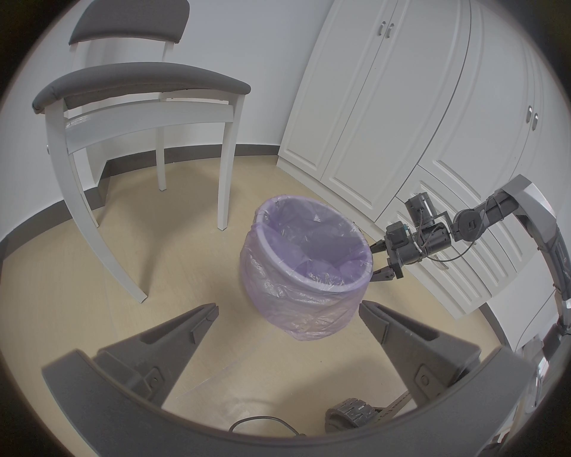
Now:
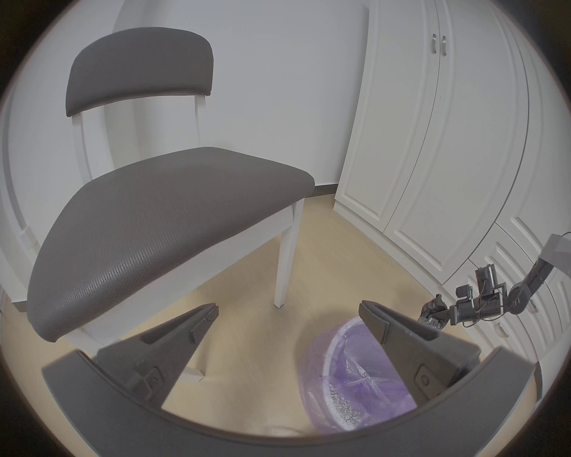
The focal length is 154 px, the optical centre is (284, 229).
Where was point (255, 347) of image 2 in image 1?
[199, 263]
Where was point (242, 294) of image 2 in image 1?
[186, 221]
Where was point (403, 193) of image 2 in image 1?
[337, 145]
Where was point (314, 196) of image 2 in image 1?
[259, 155]
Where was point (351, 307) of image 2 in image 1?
hidden
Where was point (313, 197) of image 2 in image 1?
[259, 156]
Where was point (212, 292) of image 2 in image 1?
[157, 221]
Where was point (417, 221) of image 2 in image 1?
[348, 167]
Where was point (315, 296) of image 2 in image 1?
hidden
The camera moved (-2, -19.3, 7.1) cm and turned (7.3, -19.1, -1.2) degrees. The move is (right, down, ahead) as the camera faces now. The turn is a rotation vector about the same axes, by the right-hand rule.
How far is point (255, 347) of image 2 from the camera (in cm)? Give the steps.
Match in image 1: (199, 263)
Lens distortion: too large to triangulate
Depth by eye ≈ 37.2 cm
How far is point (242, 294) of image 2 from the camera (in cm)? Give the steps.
Match in image 1: (186, 221)
Lens distortion: too large to triangulate
Depth by eye ≈ 50.6 cm
